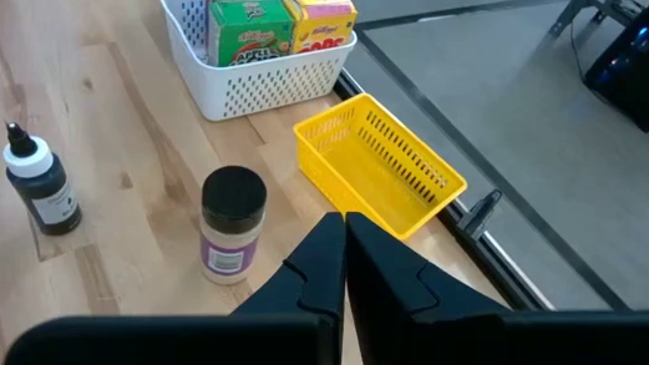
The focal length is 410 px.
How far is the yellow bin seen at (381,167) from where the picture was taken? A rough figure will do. ~18 inches
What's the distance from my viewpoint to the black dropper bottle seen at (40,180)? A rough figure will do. ~11 inches
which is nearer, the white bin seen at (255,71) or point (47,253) Point (47,253)
